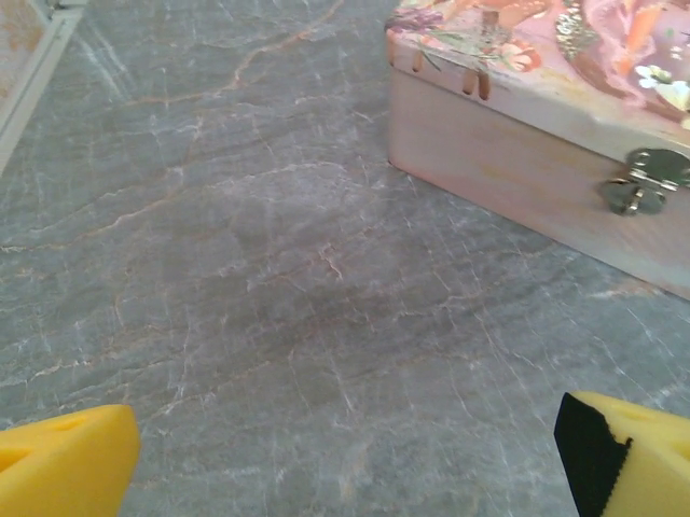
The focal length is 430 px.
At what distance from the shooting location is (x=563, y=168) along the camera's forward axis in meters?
0.179

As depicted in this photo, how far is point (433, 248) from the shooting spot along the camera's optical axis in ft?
0.745

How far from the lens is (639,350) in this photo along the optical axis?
19.5cm

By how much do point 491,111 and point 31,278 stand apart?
0.850 ft

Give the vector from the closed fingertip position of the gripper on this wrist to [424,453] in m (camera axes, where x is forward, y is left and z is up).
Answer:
(0.091, -0.036, -0.050)

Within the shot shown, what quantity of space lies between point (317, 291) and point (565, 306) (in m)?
0.124

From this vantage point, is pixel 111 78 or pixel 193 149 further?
pixel 111 78

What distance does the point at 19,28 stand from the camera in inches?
15.37

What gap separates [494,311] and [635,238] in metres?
0.070

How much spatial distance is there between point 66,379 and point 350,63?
0.853 ft

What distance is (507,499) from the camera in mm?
174

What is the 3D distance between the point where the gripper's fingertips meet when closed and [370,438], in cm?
10.6

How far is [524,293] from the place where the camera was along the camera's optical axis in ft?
0.695

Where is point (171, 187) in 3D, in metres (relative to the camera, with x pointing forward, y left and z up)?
(0.261, 0.104, 0.044)

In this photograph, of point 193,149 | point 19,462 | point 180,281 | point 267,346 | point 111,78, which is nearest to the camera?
point 19,462

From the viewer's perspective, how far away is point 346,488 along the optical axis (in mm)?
181

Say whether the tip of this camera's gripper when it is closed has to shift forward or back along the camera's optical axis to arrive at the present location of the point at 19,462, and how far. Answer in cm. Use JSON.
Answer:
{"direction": "back", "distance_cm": 2.4}

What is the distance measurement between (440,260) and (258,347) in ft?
0.342

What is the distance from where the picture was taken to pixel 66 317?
0.228 metres

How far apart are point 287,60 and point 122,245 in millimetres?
170

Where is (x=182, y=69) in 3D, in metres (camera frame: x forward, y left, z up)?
(0.308, 0.115, 0.139)

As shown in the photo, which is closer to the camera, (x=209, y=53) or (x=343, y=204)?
(x=343, y=204)

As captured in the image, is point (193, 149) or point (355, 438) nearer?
point (355, 438)

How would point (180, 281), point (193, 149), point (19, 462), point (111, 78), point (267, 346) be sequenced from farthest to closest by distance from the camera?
point (111, 78), point (193, 149), point (180, 281), point (267, 346), point (19, 462)

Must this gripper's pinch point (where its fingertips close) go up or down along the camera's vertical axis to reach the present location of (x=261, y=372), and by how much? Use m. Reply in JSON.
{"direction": "down", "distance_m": 0.020}

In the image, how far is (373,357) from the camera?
8.06 inches

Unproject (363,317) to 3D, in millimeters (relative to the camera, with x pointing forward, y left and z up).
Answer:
(214, -12, -29)
